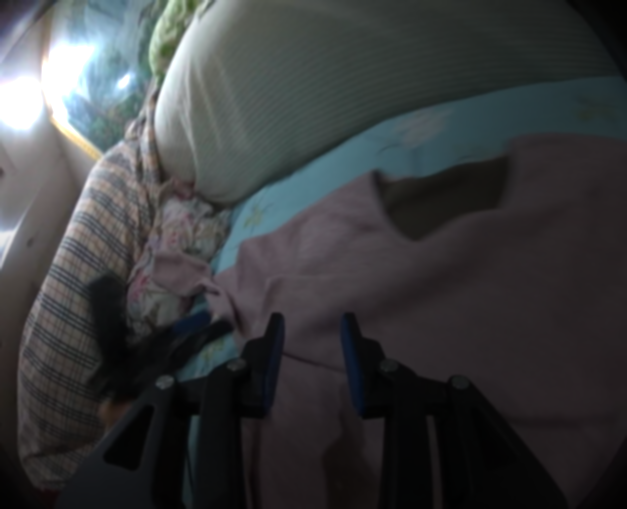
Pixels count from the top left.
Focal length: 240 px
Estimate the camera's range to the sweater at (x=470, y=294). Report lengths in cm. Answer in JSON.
{"answer_cm": 12.8}
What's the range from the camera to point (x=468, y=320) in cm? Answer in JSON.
{"answer_cm": 12.2}
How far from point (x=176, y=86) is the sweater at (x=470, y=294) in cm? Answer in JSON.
{"answer_cm": 48.4}
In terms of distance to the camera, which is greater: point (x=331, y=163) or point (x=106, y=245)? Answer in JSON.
{"answer": "point (x=106, y=245)"}
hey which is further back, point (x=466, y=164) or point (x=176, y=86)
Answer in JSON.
{"answer": "point (x=176, y=86)"}
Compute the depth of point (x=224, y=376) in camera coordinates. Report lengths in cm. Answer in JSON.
{"answer_cm": 7.0}
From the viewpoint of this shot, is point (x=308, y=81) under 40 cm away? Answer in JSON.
{"answer": true}
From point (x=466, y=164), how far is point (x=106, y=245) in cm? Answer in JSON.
{"answer_cm": 69.8}
